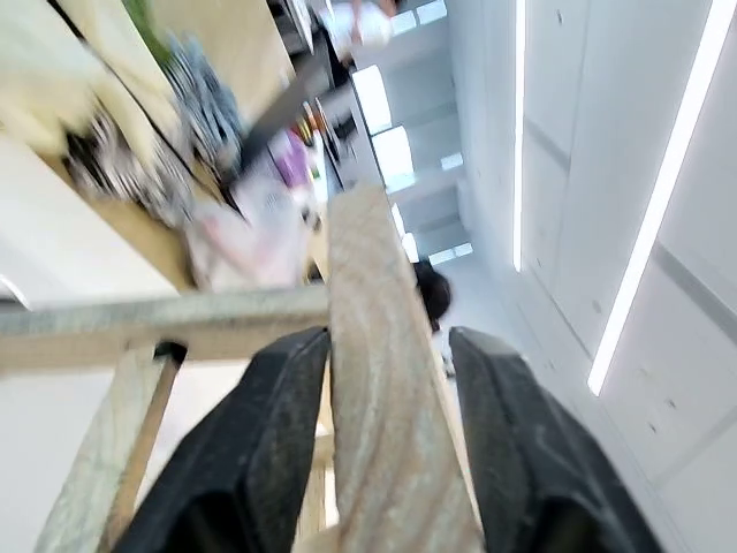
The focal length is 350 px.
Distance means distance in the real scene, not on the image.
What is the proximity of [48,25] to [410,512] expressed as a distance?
34.5 cm

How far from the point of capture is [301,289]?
12.7 centimetres

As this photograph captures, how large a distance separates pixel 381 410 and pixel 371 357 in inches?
0.60

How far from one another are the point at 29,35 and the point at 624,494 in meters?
0.353

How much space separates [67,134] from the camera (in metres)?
0.281

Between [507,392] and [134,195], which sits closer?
[507,392]

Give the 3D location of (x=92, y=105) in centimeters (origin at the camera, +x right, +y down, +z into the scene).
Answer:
(-22.7, -15.6, 27.4)

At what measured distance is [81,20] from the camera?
0.245 metres

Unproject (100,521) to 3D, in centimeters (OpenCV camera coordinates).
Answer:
(-7.9, 6.2, 9.8)

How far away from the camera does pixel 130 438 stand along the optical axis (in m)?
0.112

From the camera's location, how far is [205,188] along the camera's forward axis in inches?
17.97

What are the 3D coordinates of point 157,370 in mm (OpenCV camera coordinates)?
(-79, 24, 125)

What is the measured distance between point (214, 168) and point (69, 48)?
0.292 meters

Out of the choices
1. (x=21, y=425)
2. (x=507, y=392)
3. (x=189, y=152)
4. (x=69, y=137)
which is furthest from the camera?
(x=189, y=152)

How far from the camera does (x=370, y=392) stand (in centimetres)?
9.2

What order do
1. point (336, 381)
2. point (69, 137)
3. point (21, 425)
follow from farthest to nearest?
point (69, 137) → point (21, 425) → point (336, 381)

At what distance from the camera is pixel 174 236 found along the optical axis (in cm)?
41.1

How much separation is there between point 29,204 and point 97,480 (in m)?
0.241

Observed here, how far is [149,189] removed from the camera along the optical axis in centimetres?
37.5

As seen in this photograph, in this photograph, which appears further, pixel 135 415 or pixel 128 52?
pixel 128 52

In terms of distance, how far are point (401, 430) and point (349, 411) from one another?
0.046ft

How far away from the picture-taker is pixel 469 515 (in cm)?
7.3

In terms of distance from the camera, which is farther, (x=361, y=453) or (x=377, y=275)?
(x=377, y=275)
